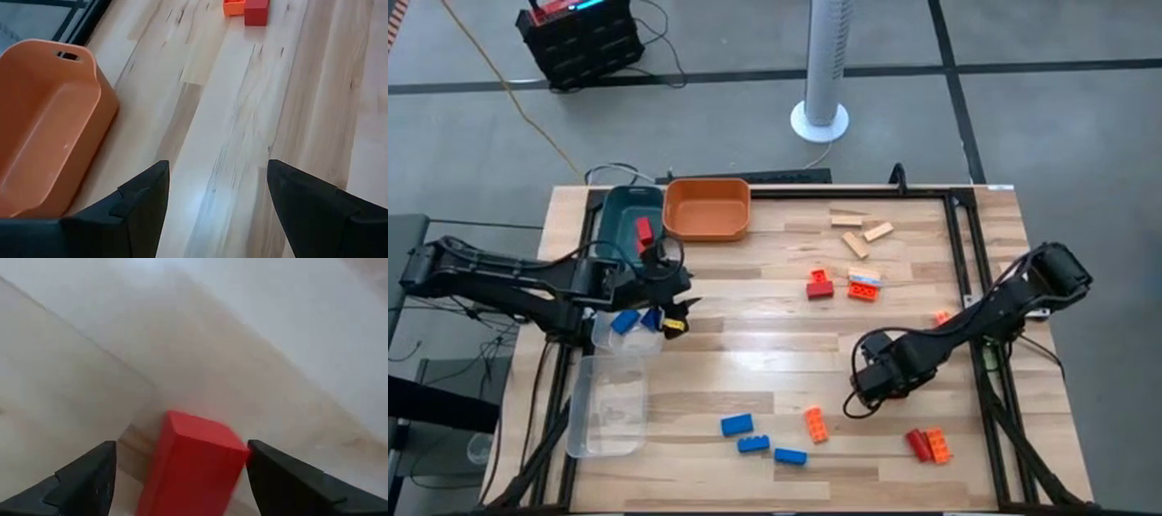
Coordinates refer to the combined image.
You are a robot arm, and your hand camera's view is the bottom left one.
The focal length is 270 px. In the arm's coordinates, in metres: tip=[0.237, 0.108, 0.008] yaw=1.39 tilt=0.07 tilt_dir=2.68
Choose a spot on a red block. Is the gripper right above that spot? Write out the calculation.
Red block: at (187, 476)
Going straight down, the gripper lands at: (182, 453)
Gap right in the image ≈ 0.001 m
Gap up in the image ≈ -0.004 m
Image right, in the arm's axes = (cos(yaw), sin(yaw)) = (cos(1.39), sin(1.39)) = (0.180, 0.984)
Image up, in the arm's axes = (-sin(yaw), cos(yaw)) = (-0.984, 0.180)
Move = gap right · image right + gap up · image up = 0.001 · (0.180, 0.984) + (-0.004) · (-0.984, 0.180) = (0.004, 0.000) m
New position = tip + move = (0.237, 0.108) + (0.004, 0.000) = (0.241, 0.108) m
Distance to move = √(0.004² + 0.000²) = 0.004 m
Lined up (within 0.02 m)? 0.004 < 0.02, so yes
